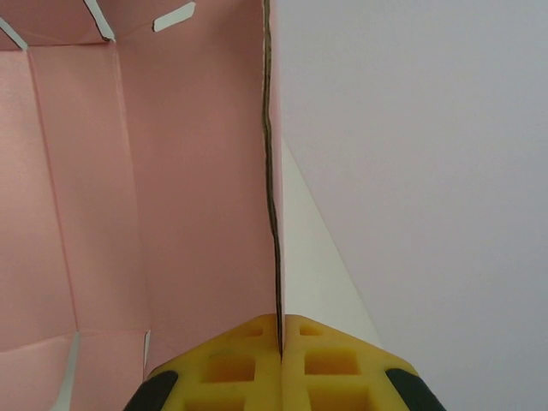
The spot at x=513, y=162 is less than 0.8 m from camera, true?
Yes.
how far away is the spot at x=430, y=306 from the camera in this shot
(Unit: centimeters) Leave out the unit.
48.4
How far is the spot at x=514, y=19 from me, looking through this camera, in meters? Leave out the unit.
0.367
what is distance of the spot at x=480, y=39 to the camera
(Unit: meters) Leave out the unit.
0.383
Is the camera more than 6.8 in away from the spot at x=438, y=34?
Yes.
